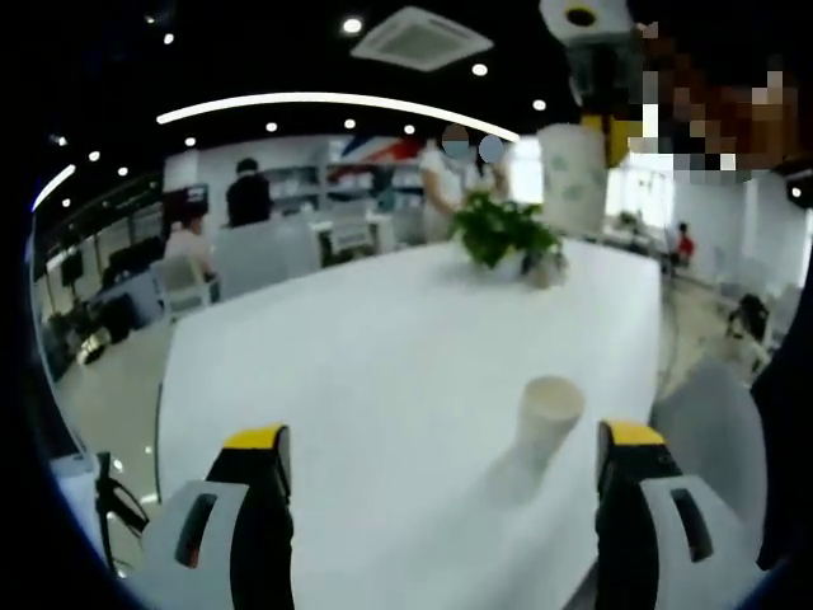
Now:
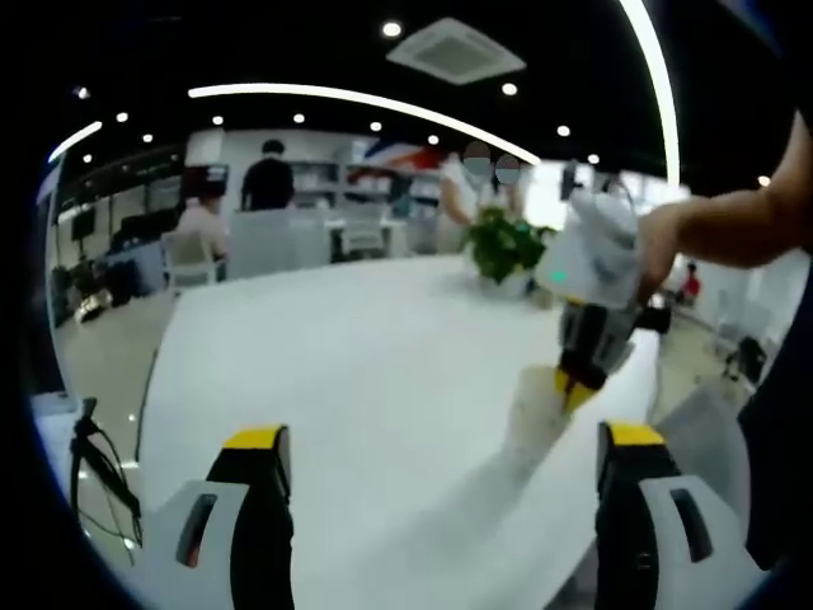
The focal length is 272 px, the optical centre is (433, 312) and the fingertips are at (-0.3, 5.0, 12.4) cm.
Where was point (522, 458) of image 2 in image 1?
[533, 449]
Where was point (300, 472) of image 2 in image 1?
[302, 473]
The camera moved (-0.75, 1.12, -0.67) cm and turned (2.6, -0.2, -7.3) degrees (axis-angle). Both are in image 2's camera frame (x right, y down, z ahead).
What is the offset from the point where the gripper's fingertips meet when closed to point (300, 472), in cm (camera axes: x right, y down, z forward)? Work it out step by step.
In image 1: (302, 473)
Lens distortion: too large to triangulate
Depth by eye ≈ 25.4 cm
Right of the camera ≈ -15.9 cm
Down from the camera ≈ 19.1 cm
From the fingertips = (right, down, depth) - fingertips = (-15.9, 19.1, 25.4) - (-0.3, 5.0, 12.4) = (-15.6, 14.1, 13.0) cm
Would closing now pinch that exact spot? no
